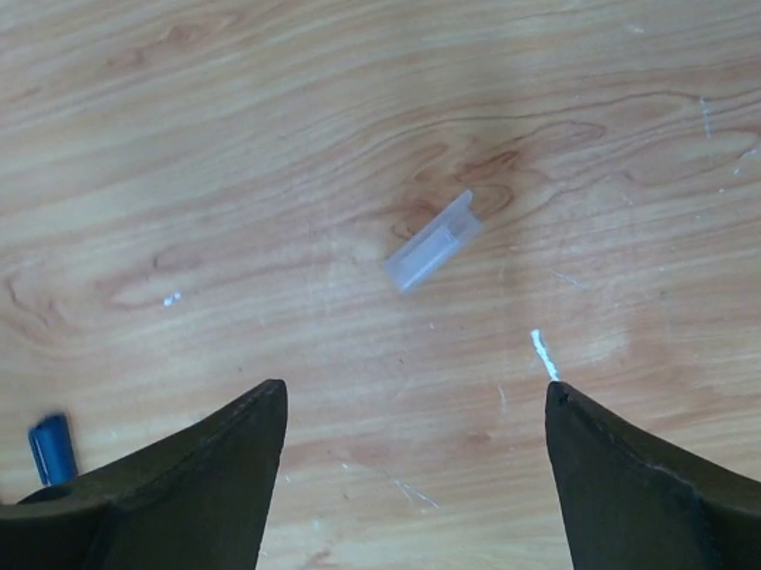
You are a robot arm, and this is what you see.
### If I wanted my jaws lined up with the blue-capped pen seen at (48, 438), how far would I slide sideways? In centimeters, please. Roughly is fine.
Best guess: 16 cm left.

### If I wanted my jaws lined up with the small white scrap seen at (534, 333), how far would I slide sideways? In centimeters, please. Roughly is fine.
Best guess: 5 cm right.

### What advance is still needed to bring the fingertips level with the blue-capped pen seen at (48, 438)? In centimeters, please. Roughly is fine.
4 cm from the fingertips.

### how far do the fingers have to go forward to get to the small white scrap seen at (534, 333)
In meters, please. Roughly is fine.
I'd say 0.06 m.

